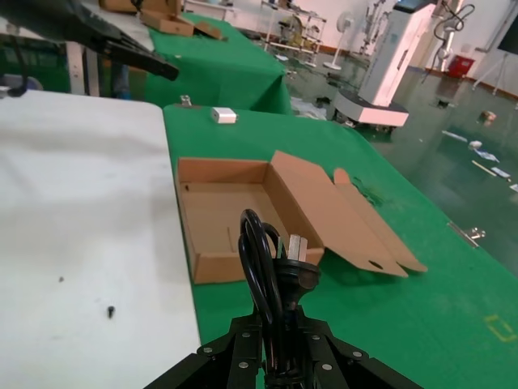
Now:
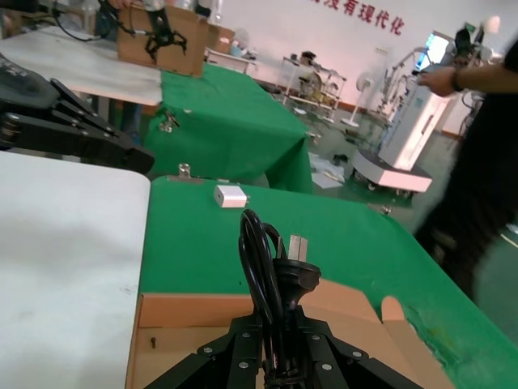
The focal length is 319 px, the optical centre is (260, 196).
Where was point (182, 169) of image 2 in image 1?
[183, 99]
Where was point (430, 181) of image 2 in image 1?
[406, 115]
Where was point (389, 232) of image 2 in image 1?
[348, 138]
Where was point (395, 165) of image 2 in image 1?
[374, 102]
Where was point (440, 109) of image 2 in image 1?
[414, 43]
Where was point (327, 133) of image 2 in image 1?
[310, 78]
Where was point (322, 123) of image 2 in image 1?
[305, 68]
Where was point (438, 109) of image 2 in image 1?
[412, 44]
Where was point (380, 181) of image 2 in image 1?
[360, 119]
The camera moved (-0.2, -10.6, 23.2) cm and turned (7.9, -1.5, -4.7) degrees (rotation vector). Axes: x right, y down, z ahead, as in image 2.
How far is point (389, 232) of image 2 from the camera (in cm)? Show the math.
Match in image 1: (348, 138)
Lens distortion: small
Corrected for the turn = (348, 138) rotated by (-7.9, 1.5, 4.7) degrees = (358, 190)
Parallax in y = 190 - 232 = -42 px
Pixels from centre = 190 - 196 = -6 px
Depth = (focal length · move down - pixels from centre · move ahead) / parallax = (319 · (-10.6) - (-6) · 23.2) / (-42) = (-3381.4 - (-139.2)) / (-42) = -3242.2 / (-42) = 77.2 cm
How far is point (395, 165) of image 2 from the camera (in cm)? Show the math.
Match in image 1: (374, 102)
Lens distortion: small
Corrected for the turn = (374, 102) rotated by (-7.9, 1.5, 4.7) degrees = (386, 157)
Parallax in x = 386 - 395 = -9 px, too small to triangulate
Depth ≈ 304.0 cm
